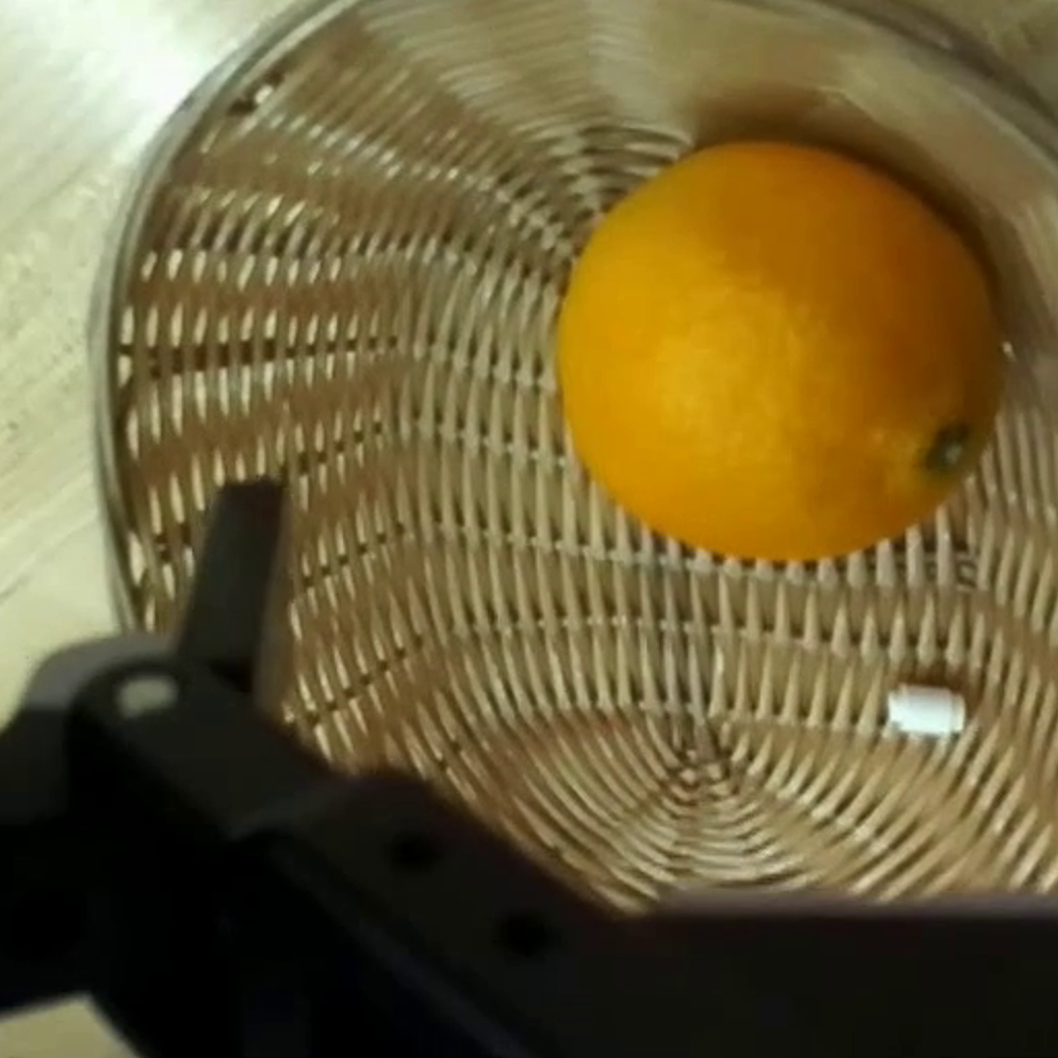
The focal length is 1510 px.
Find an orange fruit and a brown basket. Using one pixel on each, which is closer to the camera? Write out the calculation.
Orange fruit: at (780, 344), depth ≈ 18.6 cm
Brown basket: at (614, 680), depth ≈ 27.6 cm
Compare the depths: 18.6 < 27.6
Closer: orange fruit
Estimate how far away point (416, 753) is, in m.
0.271
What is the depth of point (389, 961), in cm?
8.2
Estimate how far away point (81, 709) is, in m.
0.111
